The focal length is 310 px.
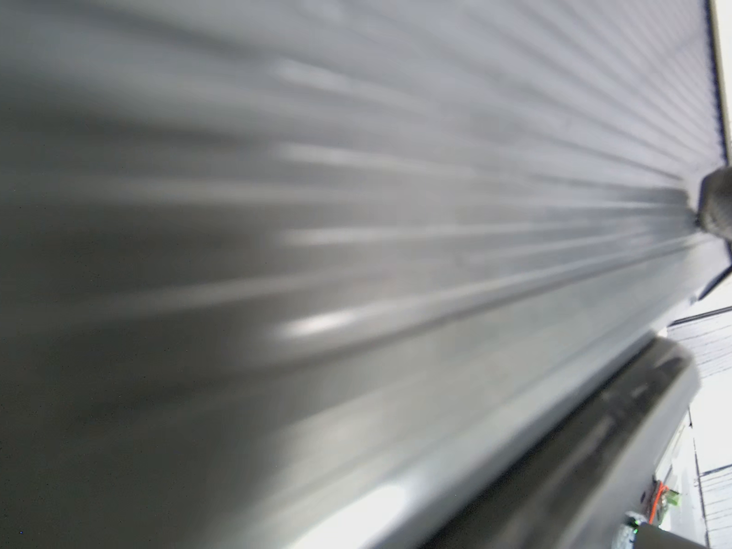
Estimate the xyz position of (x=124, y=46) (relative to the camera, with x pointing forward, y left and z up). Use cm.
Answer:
(4.3, 3.3, 2.9)

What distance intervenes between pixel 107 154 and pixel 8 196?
0.45 inches

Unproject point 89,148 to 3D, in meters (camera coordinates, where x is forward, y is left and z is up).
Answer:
(0.042, 0.037, 0.016)

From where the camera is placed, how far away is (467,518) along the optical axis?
0.248 feet

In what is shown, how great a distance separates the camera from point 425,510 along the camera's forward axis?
2.72 inches

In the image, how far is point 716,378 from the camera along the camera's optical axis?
1.333 feet

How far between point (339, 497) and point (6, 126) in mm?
71

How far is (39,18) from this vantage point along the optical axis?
3.9 centimetres

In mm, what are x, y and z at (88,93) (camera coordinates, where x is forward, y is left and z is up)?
(42, 37, 23)

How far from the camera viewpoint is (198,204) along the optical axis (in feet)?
0.158

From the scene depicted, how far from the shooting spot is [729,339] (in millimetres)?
400

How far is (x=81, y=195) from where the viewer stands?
4.2 cm

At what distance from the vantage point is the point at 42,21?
0.039m

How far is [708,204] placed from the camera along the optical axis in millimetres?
84
